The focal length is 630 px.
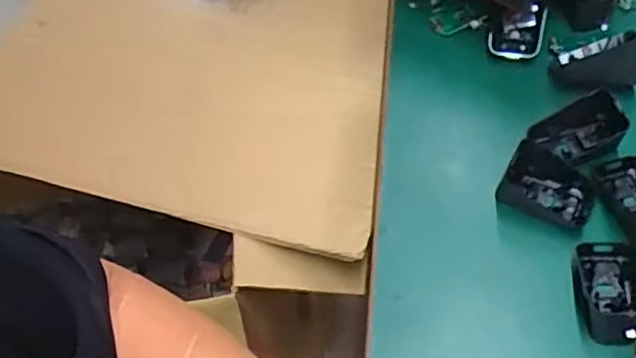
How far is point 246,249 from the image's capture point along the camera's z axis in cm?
61.5

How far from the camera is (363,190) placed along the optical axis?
62.8cm

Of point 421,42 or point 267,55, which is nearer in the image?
point 421,42

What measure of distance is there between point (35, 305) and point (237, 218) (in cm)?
29.2

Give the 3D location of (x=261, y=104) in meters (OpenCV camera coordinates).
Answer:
(-0.062, -0.082, 0.700)

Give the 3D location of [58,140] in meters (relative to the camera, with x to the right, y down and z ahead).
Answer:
(-0.269, -0.039, 0.677)

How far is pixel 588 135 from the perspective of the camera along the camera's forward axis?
0.485 metres

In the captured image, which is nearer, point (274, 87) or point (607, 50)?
point (607, 50)

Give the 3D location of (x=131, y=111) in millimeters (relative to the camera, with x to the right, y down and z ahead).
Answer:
(-200, -73, 696)

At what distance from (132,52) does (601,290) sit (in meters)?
0.557

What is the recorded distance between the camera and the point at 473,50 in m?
0.563

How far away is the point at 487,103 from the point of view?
0.536 m

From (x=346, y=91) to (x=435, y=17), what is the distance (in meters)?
0.151

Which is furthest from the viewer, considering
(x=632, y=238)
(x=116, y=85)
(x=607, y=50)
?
(x=116, y=85)

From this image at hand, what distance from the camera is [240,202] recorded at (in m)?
0.636

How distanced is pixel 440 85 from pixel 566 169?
147 mm

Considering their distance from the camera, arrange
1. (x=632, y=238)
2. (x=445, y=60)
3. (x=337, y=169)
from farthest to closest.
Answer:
(x=337, y=169), (x=445, y=60), (x=632, y=238)

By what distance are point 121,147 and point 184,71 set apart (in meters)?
0.111

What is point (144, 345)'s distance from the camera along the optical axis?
39.7cm

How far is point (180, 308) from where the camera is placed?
1.398 feet

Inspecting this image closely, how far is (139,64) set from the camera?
72.7cm

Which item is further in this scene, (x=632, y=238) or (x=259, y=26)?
(x=259, y=26)

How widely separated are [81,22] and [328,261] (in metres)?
0.415
